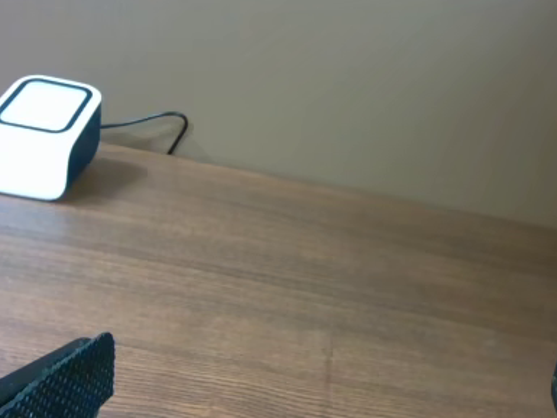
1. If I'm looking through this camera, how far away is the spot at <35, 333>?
339 millimeters
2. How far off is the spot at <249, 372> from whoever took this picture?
336 millimeters
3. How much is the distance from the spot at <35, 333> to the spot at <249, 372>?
148 millimeters
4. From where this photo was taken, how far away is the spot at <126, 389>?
310 millimeters
